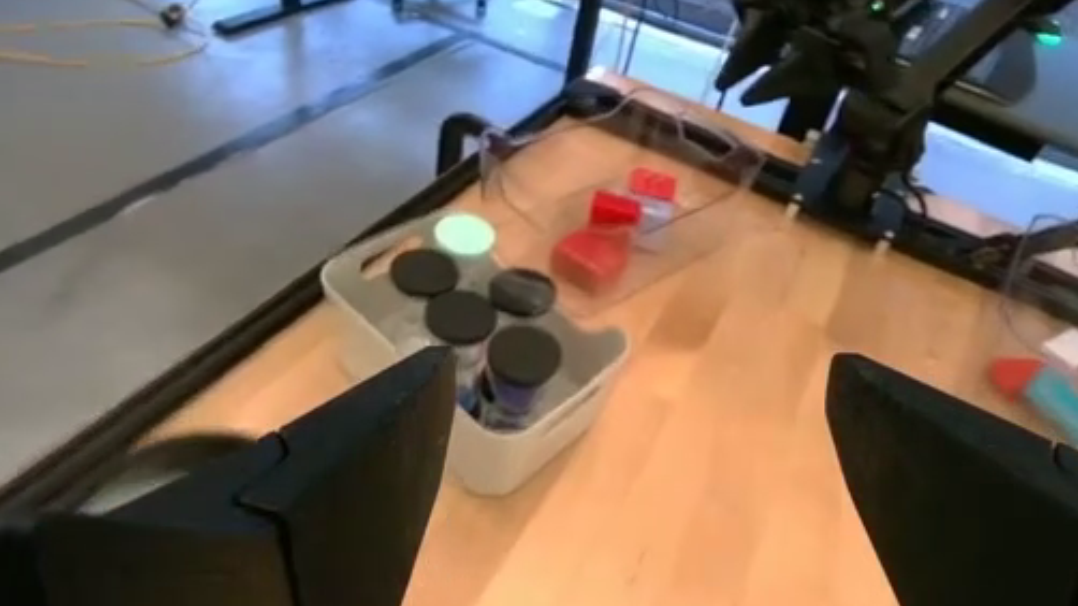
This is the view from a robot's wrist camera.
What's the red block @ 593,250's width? 0.067 meters
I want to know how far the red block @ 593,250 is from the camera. 0.640 meters
